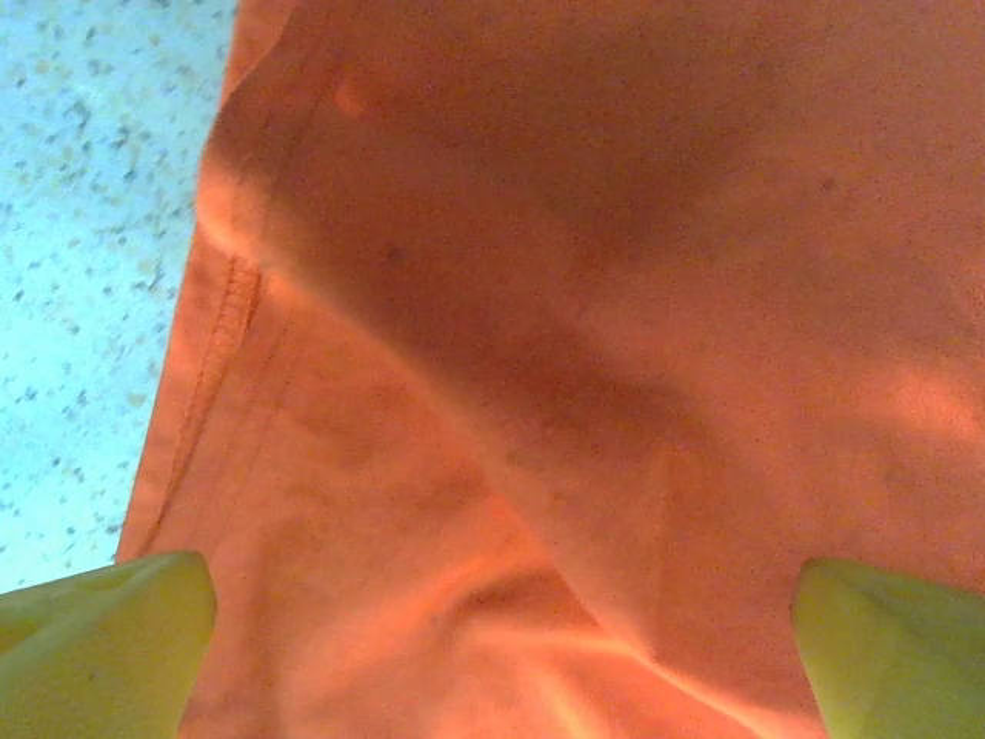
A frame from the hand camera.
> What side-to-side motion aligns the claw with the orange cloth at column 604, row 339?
0.026 m to the right
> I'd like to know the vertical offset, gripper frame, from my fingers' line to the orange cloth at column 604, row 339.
0.010 m up
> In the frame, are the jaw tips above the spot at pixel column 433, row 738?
yes
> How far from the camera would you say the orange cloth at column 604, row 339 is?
0.152 m
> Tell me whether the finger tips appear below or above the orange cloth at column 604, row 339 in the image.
below
